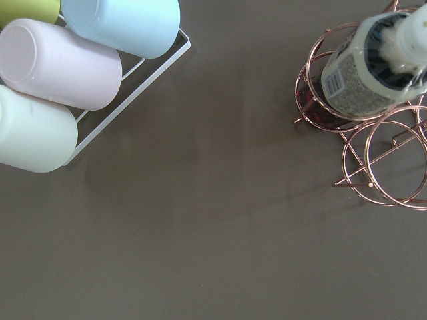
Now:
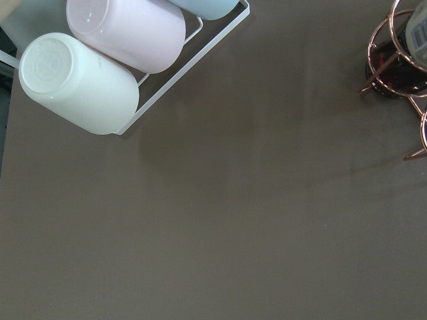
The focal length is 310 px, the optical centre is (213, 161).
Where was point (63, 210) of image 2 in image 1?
[6, 243]
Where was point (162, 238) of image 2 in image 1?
[109, 268]
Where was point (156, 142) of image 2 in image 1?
[101, 172]
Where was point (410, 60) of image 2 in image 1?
[324, 105]
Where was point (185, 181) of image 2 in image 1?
[131, 211]
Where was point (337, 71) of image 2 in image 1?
[272, 103]
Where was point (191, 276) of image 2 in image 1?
[139, 304]
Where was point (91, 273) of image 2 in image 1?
[36, 307]
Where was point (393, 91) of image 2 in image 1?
[318, 127]
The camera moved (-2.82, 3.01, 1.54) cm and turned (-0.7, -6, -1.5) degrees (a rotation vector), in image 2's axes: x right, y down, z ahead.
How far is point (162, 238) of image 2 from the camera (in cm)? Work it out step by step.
In image 1: (109, 268)
Lens distortion: small
Without the rotation = (109, 268) rotated by (0.7, 6, 1.5) degrees = (142, 258)
Disparity in x = 142 - 162 = -20 px
Pixels from centre = 142 - 213 = -71 px
Depth = (focal length × move right - pixels from centre × move ahead) / disparity = (310 × (-2.82) - (-71) × 1.54) / (-20) = (-874.2 - (-109.34)) / (-20) = -764.86 / (-20) = 38.2 cm
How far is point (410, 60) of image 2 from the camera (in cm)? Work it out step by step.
In image 1: (324, 105)
Lens distortion: small
Without the rotation = (324, 105) rotated by (0.7, 6, 1.5) degrees = (364, 102)
Disparity in x = 364 - 410 = -46 px
Pixels from centre = 364 - 213 = 151 px
Depth = (focal length × move right - pixels from centre × move ahead) / disparity = (310 × (-2.82) - 151 × 1.54) / (-46) = (-874.2 - 232.54) / (-46) = -1106.74 / (-46) = 24.1 cm
